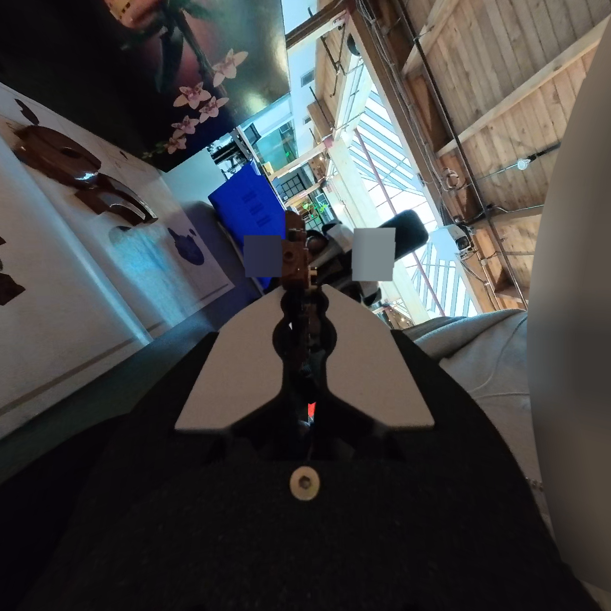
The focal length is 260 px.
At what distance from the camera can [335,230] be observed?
0.648 feet

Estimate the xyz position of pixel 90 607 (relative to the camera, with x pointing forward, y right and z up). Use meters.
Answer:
(0.037, -0.031, -0.044)

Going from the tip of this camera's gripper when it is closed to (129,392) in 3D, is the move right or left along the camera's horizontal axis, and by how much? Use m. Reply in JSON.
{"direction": "left", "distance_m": 0.089}

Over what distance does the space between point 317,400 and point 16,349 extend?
1.071 feet

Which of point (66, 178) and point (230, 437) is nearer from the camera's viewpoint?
point (230, 437)

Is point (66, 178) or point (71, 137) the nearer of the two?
point (66, 178)

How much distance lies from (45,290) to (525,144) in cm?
399.3

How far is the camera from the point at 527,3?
2.15 meters

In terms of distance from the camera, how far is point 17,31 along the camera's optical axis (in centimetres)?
13.8

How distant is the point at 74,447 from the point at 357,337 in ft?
0.37

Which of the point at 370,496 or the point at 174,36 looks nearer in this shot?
the point at 370,496

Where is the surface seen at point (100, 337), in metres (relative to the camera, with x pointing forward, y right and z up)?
(0.126, -0.101, -0.016)

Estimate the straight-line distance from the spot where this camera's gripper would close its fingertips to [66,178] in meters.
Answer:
0.16

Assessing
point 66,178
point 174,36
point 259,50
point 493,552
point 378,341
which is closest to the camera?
point 493,552

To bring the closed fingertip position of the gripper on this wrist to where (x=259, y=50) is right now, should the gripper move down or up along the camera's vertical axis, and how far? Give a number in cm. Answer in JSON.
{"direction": "up", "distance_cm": 22.1}

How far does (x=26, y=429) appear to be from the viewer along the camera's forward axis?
0.09 m

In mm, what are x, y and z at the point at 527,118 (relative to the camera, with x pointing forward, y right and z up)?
(2594, 2246, 1895)

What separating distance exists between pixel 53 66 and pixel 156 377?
206 millimetres

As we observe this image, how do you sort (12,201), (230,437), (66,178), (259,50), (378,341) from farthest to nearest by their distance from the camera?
(259,50)
(66,178)
(12,201)
(378,341)
(230,437)

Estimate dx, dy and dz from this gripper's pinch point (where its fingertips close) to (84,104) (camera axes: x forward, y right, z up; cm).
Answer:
(5.0, -16.7, 14.4)

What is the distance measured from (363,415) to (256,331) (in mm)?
48

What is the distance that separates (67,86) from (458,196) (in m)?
4.53

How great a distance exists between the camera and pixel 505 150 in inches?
116.65

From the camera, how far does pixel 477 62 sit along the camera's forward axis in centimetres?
276.0

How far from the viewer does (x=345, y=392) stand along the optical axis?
0.07 metres

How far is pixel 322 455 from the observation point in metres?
0.23

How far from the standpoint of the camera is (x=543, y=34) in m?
2.15
